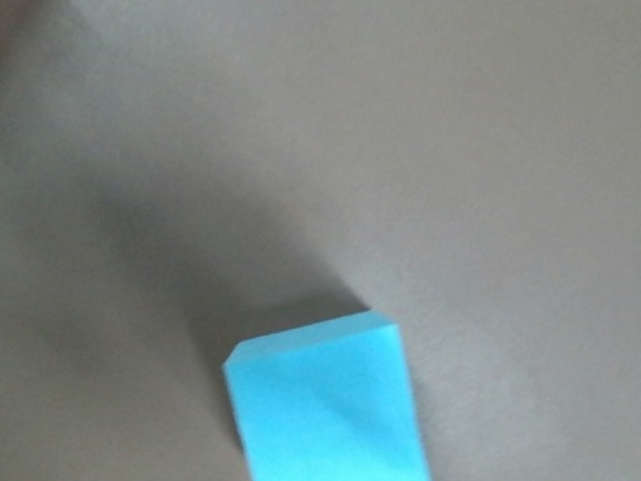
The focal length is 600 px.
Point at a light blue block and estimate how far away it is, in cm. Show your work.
Position in the image: (322, 397)
Edges: (242, 441), (411, 400)
Size in the image = sqrt((411 - 242)**2 + (441 - 400)**2) = 174 px
Real size ~ 5.8 cm
Depth = focal length * real size / size in the image = 600 * 5.8 / 174 = 20.0 cm
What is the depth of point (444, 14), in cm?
25.5
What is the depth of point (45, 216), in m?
0.243
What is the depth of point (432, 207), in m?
0.259
